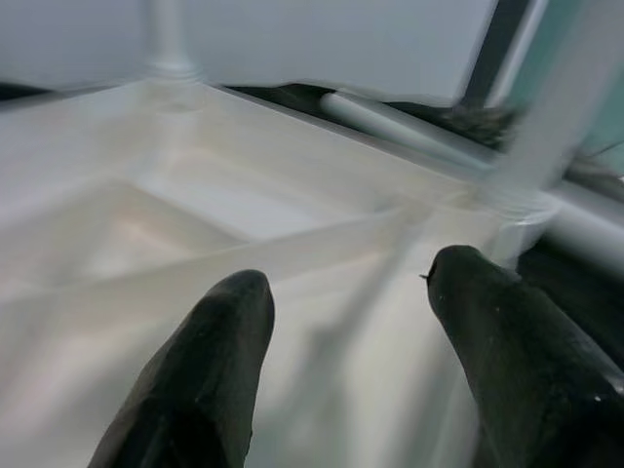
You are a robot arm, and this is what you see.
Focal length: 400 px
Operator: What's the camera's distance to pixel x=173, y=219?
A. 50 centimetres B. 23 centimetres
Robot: B.
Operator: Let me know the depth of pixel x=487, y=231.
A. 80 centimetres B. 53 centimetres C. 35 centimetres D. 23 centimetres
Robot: D.
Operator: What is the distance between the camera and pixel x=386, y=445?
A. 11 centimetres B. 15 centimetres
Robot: B.
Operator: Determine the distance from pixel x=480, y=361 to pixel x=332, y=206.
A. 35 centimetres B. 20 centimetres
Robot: B.
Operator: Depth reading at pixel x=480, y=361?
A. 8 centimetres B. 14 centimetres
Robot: A.
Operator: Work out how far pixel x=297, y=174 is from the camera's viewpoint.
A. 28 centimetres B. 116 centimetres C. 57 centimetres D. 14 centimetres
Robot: A.
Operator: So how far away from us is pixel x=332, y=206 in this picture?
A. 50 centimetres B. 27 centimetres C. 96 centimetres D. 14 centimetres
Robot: B.
